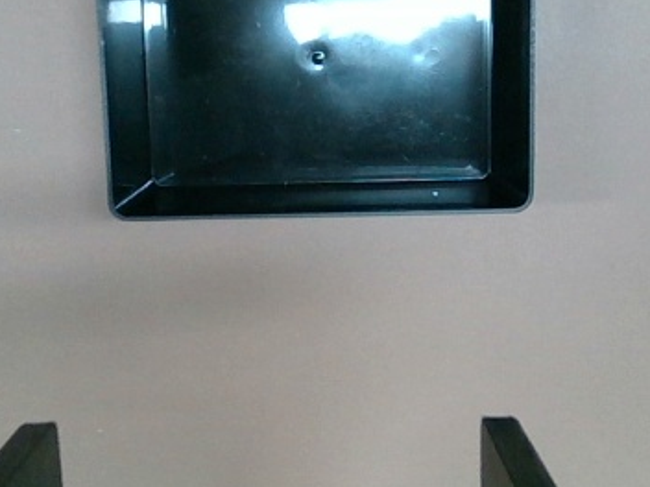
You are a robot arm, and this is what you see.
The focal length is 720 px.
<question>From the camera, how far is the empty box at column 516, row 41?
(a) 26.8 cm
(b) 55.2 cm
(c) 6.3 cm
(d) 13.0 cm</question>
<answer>b</answer>
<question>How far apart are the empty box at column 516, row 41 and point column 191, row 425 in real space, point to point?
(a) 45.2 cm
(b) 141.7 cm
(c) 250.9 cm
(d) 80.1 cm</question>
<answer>a</answer>
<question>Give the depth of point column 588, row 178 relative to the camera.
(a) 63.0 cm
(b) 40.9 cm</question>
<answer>a</answer>
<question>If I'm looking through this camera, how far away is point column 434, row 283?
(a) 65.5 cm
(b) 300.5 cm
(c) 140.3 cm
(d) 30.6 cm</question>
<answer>a</answer>
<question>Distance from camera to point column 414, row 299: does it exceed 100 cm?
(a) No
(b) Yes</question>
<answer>a</answer>
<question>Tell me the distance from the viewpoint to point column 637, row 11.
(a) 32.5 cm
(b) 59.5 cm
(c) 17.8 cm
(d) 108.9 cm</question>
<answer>b</answer>
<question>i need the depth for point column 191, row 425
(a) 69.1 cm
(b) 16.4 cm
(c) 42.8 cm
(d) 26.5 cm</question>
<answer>a</answer>
